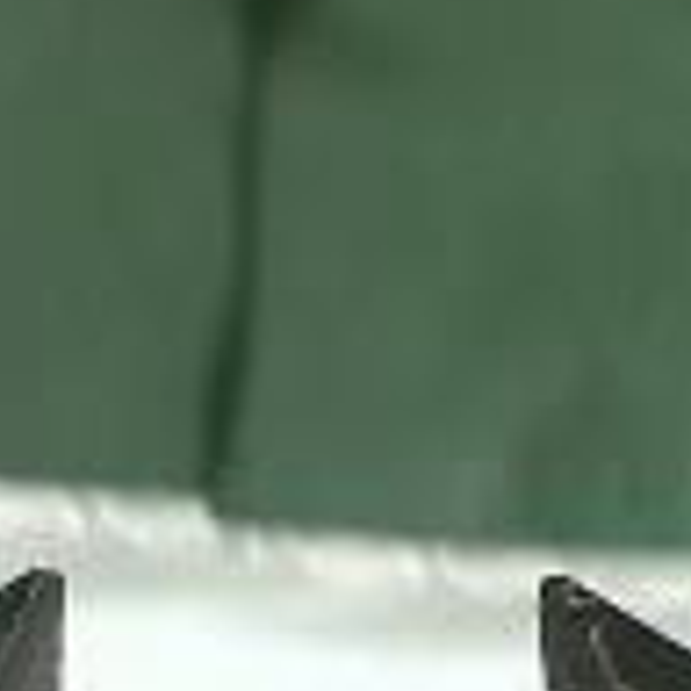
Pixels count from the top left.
Estimate, in the real 3D scene, the distance from the surface at (219, 118) to the surface at (183, 550). In inches, please. Use a full sentence. -> Between the surface at (219, 118) and the surface at (183, 550), the distance is 3.0 inches.
Need depth of the surface at (219, 118) from the camera. In inches, please. Use a full sentence. -> The distance from the camera to the surface at (219, 118) comes out to 11.6 inches.
How far off is the surface at (183, 550) from whoever took this picture, in inches? Use a full sentence. -> The distance from the camera to the surface at (183, 550) is 12.1 inches.
How far off is the surface at (435, 349) from whoever took this picture, in inches? Use a full sentence. -> The surface at (435, 349) lies at roughly 12.6 inches from the camera.
Determine whether the surface at (665, 550) or the surface at (39, 356) is closer to the camera. Use a full sentence. -> Between the surface at (665, 550) and the surface at (39, 356), the lens is nearest to the surface at (39, 356).
Camera distance of the surface at (111, 637), in inches? Use a full sentence. -> Looking through the camera, the surface at (111, 637) is about 11.9 inches away.
Depth estimate for the surface at (363, 550), please. In inches, please. Use a full sentence. -> The surface at (363, 550) has a depth from the camera of 12.6 inches.
